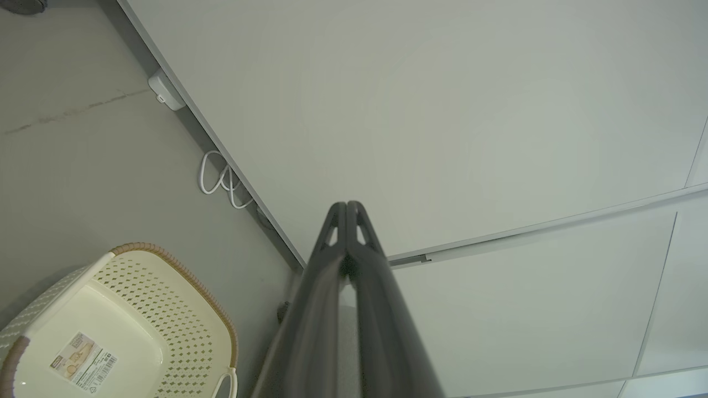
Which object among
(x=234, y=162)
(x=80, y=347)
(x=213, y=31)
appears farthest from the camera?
(x=234, y=162)

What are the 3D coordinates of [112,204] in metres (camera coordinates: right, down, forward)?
(-0.460, 0.027, 0.497)

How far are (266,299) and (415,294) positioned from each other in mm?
550

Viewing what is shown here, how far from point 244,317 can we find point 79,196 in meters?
0.480

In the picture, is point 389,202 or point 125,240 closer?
point 125,240

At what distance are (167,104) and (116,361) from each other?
0.573 meters

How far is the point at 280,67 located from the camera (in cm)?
61.1

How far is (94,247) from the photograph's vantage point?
1.472ft

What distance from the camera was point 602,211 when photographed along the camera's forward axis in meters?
0.769

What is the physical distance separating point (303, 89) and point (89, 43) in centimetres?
44.7

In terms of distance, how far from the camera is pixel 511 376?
4.223ft

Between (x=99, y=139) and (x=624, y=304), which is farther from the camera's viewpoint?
(x=624, y=304)

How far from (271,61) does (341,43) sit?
162 millimetres

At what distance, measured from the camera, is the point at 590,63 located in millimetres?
571

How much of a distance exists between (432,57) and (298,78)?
303 millimetres

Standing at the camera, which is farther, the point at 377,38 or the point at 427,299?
the point at 427,299

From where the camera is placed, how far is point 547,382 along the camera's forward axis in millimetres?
1290

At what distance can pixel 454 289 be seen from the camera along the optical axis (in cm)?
100.5

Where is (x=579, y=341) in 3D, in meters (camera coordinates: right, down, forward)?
(0.955, 0.640, 1.096)

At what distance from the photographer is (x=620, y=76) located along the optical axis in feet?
1.901

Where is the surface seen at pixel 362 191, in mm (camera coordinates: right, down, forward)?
(25, 3, 790)

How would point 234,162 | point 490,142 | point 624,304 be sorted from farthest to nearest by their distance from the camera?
point 624,304
point 234,162
point 490,142

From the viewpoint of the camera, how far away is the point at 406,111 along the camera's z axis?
0.653 metres
